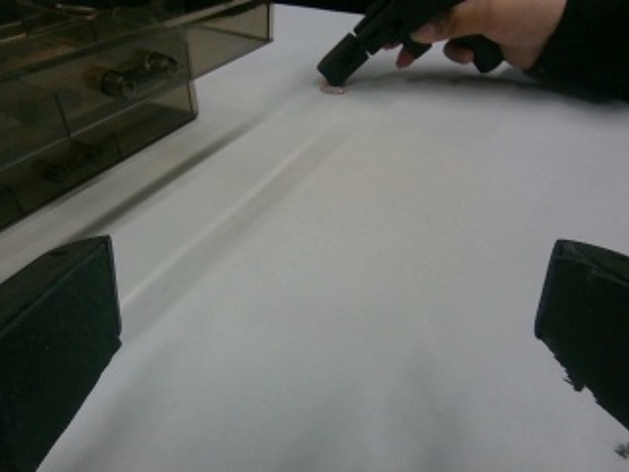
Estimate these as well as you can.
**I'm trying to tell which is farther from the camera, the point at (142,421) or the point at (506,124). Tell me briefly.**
Looks like the point at (506,124).

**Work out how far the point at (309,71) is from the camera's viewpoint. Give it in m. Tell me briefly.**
Depth: 0.418 m.

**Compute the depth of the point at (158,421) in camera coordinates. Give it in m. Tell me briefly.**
It's 0.144 m away.

